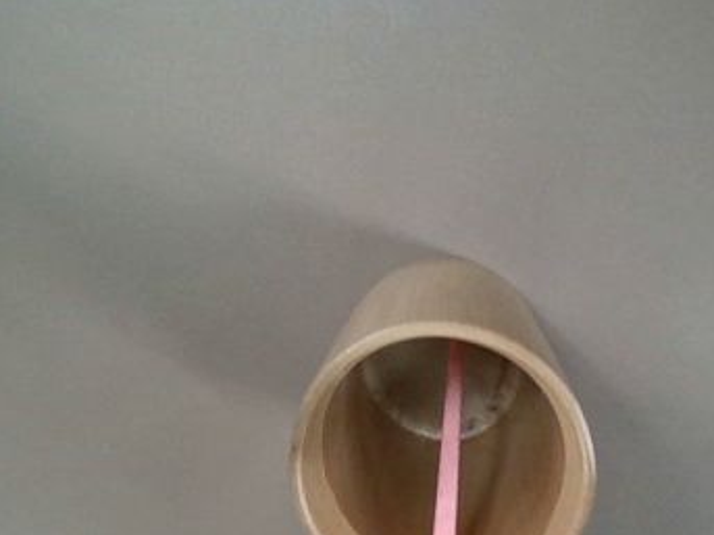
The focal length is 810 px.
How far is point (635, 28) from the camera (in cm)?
29.7
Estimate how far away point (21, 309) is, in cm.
32.3
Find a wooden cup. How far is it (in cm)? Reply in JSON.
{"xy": [369, 423], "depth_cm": 29.8}
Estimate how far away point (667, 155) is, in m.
0.31
